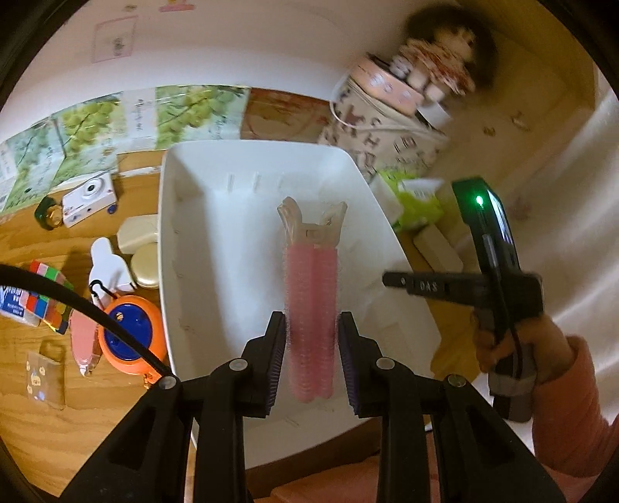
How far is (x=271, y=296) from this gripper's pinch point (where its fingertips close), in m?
0.14

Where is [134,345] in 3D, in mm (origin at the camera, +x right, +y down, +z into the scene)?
(-95, 47, 97)

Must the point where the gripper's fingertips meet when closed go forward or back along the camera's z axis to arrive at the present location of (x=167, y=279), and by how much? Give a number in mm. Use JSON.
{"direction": "forward", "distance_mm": 43}

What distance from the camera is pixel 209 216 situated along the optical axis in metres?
0.28

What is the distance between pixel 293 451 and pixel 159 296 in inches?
7.85

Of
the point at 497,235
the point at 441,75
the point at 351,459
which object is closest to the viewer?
the point at 497,235

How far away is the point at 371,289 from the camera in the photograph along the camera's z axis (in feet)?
0.96

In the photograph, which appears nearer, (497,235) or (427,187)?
(497,235)

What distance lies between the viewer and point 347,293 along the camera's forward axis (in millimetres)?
304

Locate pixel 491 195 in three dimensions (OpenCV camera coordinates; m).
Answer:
(0.145, -0.051, 0.145)

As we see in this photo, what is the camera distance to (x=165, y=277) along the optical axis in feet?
0.55

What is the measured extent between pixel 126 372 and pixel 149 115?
0.38 m

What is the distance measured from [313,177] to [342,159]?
5.0 centimetres

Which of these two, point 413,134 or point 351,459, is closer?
point 351,459

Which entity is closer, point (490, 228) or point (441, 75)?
point (490, 228)

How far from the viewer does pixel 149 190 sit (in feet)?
0.89

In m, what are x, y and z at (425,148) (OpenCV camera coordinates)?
(0.198, -0.190, 0.344)

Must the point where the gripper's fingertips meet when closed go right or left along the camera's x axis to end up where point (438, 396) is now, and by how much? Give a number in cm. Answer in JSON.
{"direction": "right", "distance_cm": 4.4}

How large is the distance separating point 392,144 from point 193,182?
298 mm

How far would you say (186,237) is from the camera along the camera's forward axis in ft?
0.85

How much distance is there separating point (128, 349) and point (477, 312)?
0.29 meters

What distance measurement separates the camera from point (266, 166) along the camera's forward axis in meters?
0.29

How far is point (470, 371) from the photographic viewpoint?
12.47 inches

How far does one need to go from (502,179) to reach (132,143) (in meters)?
0.64

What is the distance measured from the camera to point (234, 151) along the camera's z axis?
253 millimetres

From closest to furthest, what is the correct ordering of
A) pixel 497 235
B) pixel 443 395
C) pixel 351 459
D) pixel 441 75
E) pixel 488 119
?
pixel 443 395 < pixel 497 235 < pixel 351 459 < pixel 441 75 < pixel 488 119

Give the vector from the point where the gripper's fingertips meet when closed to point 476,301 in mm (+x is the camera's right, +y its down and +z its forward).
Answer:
(118, -5, 7)
